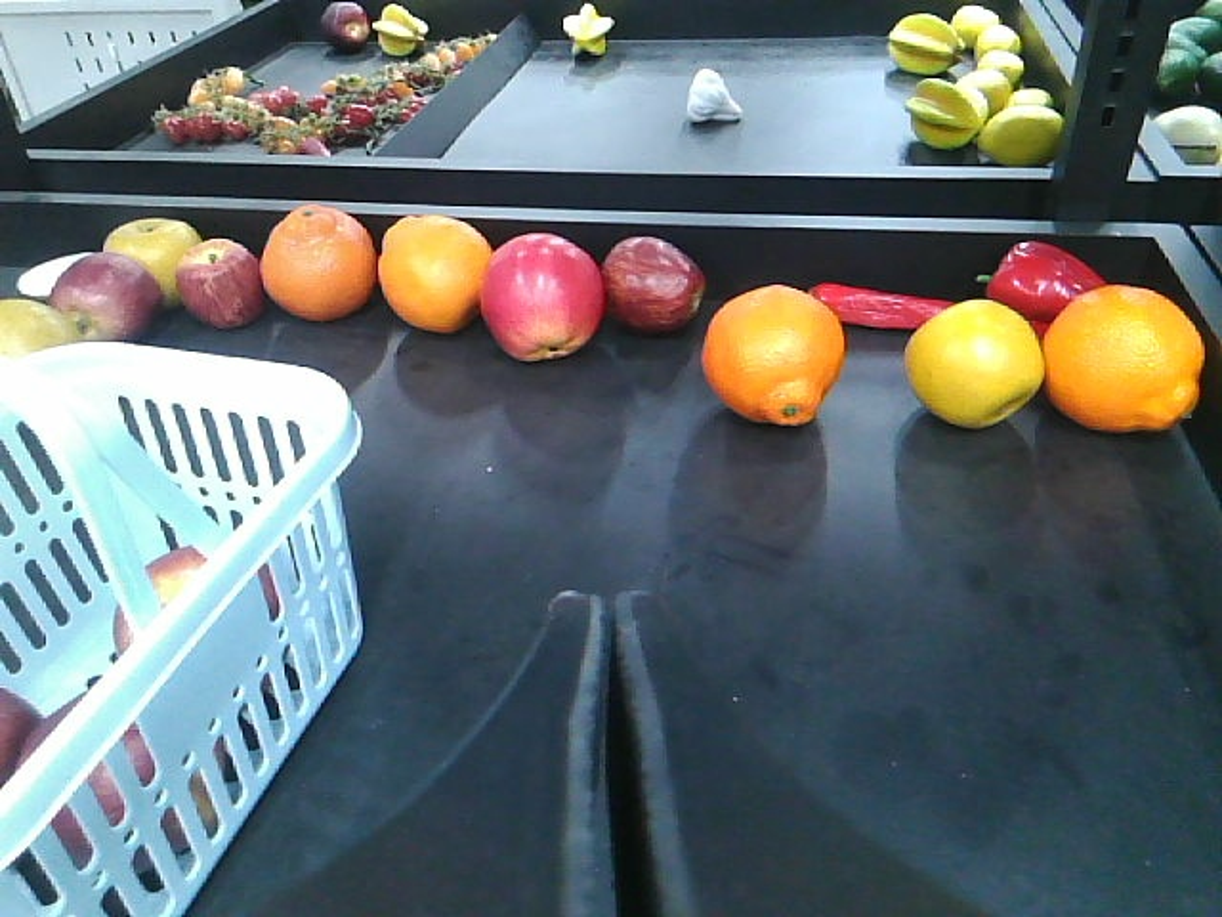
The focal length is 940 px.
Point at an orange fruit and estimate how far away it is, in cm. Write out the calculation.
Position in the image: (774, 342)
Endpoints: (741, 415), (803, 290)
Apparent size = sqrt((803 - 741)**2 + (415 - 290)**2) = 140 px
Actual size ~ 9.1 cm
Distance from the camera = focal length * actual size / apparent size = 940 * 9.1 / 140 = 61.1 cm
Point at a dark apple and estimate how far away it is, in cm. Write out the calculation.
Position in the image: (655, 285)
Endpoints: (606, 285), (703, 285)
Apparent size = 703 - 606 = 97 px
Actual size ~ 7.4 cm
Distance from the camera = focal length * actual size / apparent size = 940 * 7.4 / 97 = 71.7 cm
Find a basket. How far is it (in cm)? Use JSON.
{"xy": [159, 467], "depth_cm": 49.1}
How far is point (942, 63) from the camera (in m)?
1.203
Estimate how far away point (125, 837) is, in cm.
33.8
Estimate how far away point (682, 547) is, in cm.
55.5
